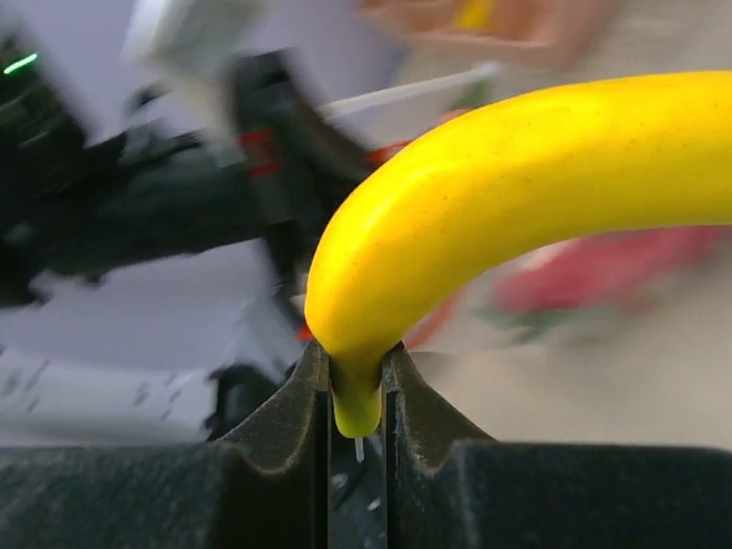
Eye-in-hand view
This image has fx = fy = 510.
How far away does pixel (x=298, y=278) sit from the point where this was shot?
0.257 m
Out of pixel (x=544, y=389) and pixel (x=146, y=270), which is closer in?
Pixel (x=544, y=389)
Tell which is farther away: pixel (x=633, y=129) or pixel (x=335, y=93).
Pixel (x=335, y=93)
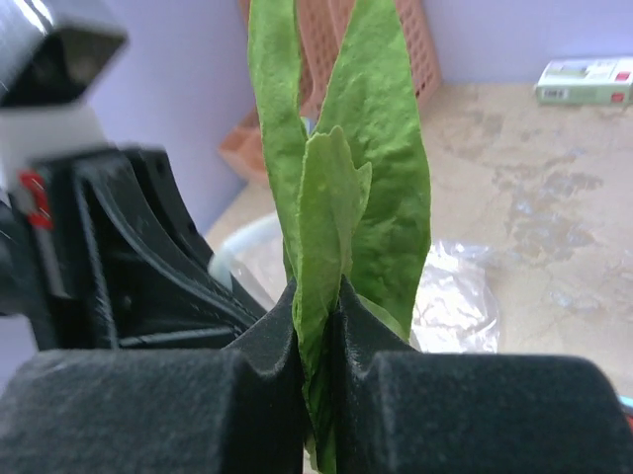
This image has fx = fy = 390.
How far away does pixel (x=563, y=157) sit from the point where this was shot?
0.500 m
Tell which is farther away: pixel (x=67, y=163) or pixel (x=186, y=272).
Pixel (x=186, y=272)
